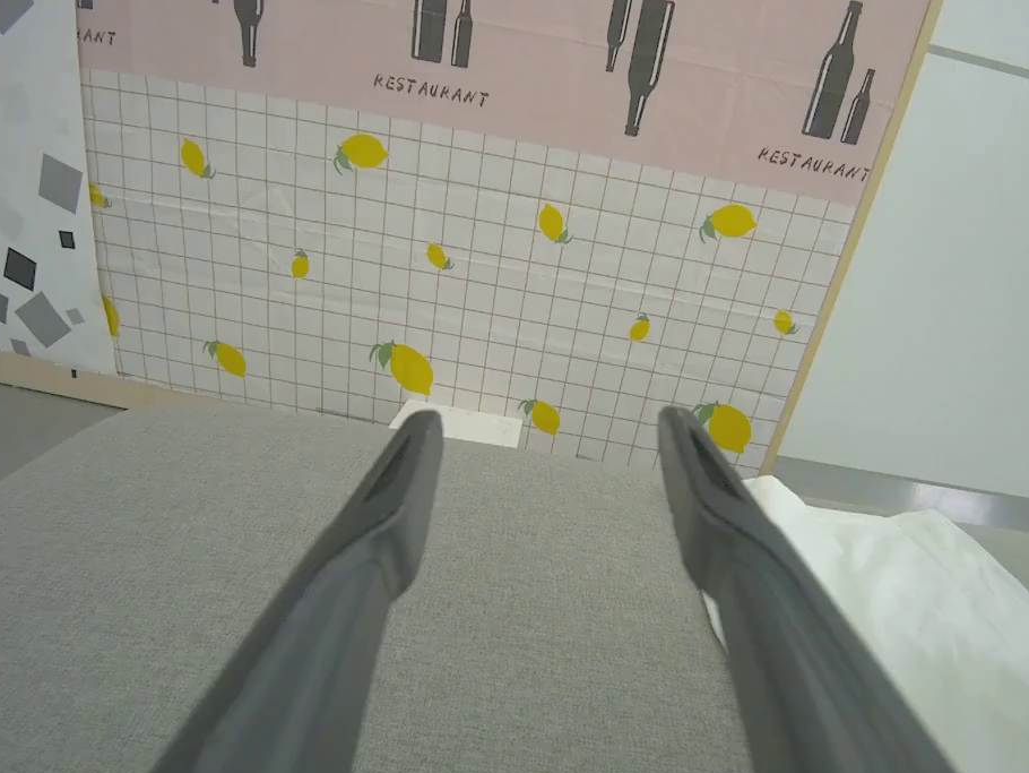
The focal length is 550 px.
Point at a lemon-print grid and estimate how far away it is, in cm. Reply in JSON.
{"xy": [519, 318], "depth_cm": 96.9}
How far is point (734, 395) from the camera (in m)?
0.994
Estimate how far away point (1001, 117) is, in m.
0.907
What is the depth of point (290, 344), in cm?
103.0
